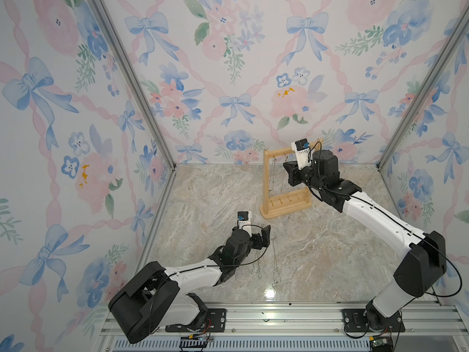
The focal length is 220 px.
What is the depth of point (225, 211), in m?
1.044
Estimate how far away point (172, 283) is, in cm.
46.1
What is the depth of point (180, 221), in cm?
100.9
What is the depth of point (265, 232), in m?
0.770
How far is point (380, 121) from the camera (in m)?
1.059
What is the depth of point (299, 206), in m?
1.053
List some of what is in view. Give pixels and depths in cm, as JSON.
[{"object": "silver necklace with bar pendant", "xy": [274, 158], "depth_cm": 77.9}]
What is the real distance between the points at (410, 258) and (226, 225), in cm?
72.3
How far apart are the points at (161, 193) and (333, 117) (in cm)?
96.3
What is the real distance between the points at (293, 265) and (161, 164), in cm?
84.7
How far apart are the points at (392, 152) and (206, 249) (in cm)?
105.5
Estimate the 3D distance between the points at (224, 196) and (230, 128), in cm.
33.8
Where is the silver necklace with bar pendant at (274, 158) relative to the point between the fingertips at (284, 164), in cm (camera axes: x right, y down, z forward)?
-3.6, -1.9, -2.0
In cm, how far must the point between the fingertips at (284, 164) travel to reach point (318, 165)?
20.6
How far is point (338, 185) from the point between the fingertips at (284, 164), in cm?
24.8
